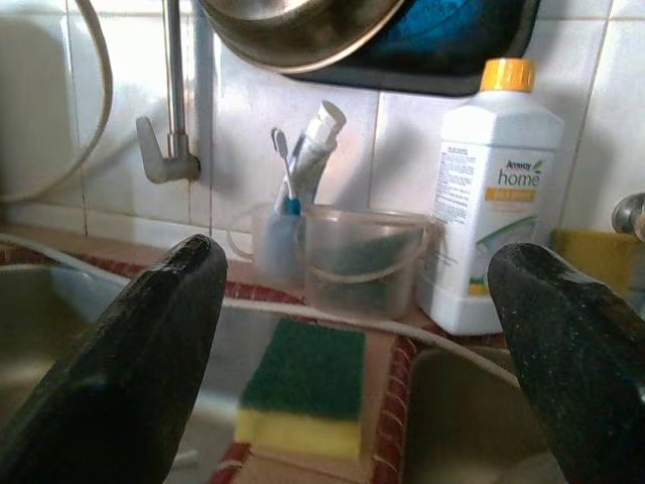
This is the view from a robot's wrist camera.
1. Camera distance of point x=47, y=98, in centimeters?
51.1 centimeters
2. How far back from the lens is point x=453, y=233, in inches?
13.3 inches
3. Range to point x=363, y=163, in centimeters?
43.0 centimeters
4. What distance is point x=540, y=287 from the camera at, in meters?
0.080 meters
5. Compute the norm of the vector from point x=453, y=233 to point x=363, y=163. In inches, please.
5.3 inches
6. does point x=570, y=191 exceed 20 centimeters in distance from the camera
yes
